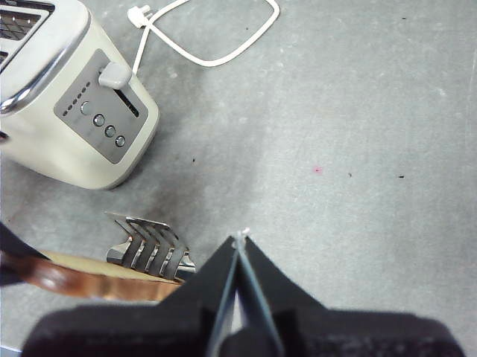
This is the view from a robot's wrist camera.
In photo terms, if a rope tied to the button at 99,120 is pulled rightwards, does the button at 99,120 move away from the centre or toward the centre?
toward the centre

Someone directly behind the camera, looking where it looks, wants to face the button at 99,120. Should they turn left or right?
left

